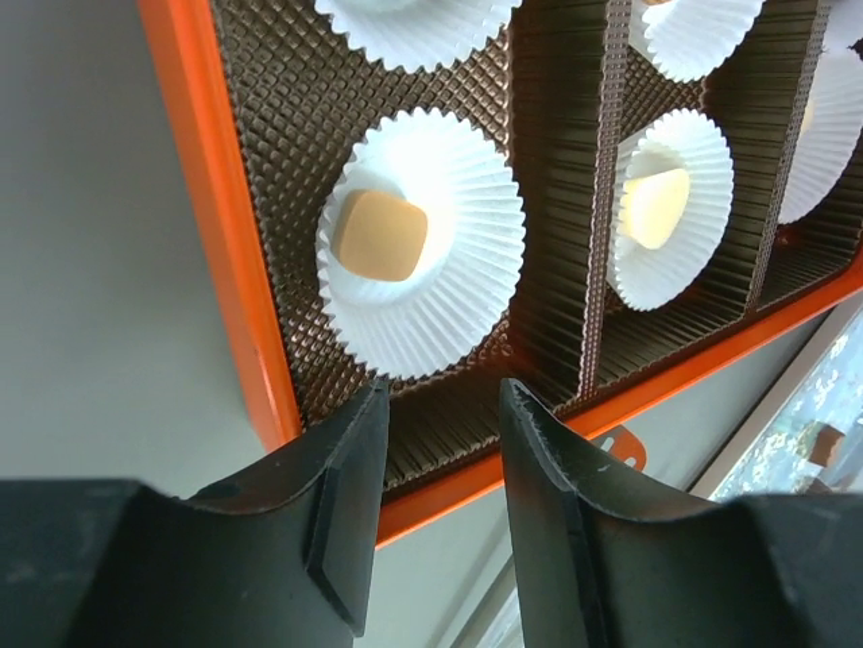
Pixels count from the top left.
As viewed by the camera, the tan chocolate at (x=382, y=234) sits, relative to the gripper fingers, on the left.
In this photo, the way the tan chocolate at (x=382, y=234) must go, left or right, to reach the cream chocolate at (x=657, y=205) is right.
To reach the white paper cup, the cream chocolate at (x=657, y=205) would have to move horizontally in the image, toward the left.
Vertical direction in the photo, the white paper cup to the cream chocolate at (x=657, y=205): up.
